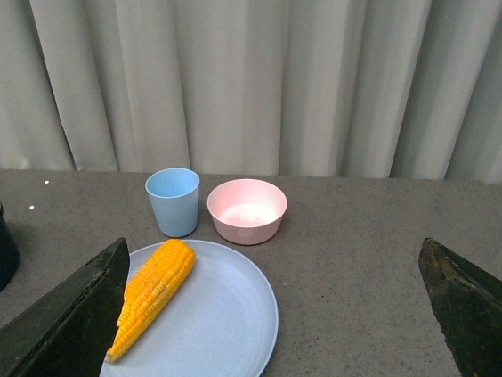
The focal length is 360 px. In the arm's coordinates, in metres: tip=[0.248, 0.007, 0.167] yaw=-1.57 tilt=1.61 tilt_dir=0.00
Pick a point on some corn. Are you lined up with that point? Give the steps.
Corn: at (152, 292)
Spot straight below the gripper: below the picture
Gap right in the picture ~ -0.107 m
Gap up in the picture ~ 0.198 m
Picture right, in the arm's axes = (cos(yaw), sin(yaw)) = (cos(-1.57), sin(-1.57)) = (0.001, -1.000)
Picture up, in the arm's axes = (-sin(yaw), cos(yaw)) = (1.000, 0.001)
Move = gap right * picture right + gap up * picture up = -0.107 * (0.001, -1.000) + 0.198 * (1.000, 0.001) = (0.198, 0.107) m
Target = tip + move = (0.248, 0.007) + (0.198, 0.107) = (0.446, 0.114) m
Distance to move = sqrt(0.198**2 + 0.107**2) = 0.225 m
Lined up (within 0.02 m)? 0.225 >= 0.02, so no
